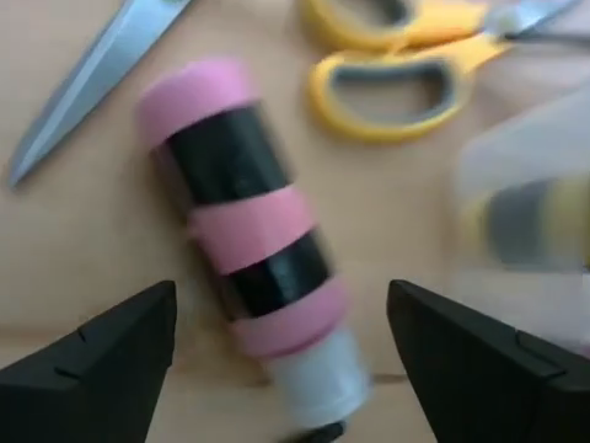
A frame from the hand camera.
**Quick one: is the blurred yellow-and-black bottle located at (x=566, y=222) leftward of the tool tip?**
nope

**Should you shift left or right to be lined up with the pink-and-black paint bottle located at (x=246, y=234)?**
Left, judging by the image.

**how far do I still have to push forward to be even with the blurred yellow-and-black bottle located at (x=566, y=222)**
2.2 cm or so.

